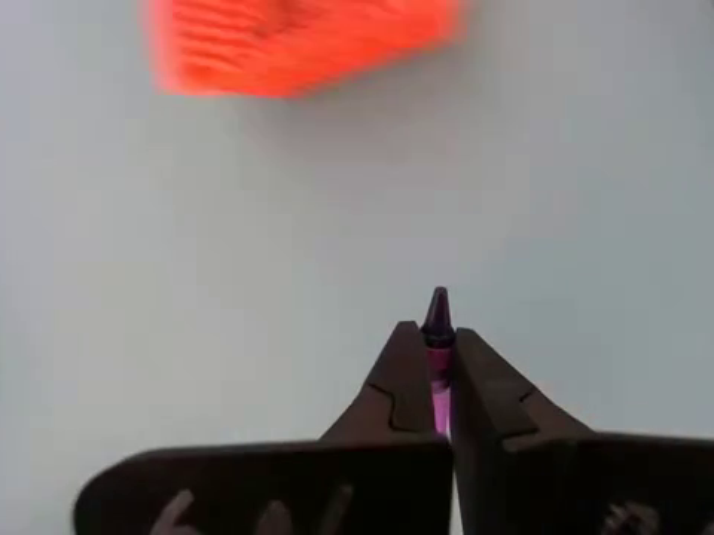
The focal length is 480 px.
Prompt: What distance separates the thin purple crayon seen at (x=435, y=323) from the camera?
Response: 103 mm.

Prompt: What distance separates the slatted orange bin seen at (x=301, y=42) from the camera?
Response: 189 mm.

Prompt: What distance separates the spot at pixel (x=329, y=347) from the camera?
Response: 236 mm.

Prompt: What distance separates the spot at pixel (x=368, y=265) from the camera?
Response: 229 mm.

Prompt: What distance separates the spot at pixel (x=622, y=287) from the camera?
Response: 187 mm.

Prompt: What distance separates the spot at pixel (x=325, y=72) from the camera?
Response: 214 mm.

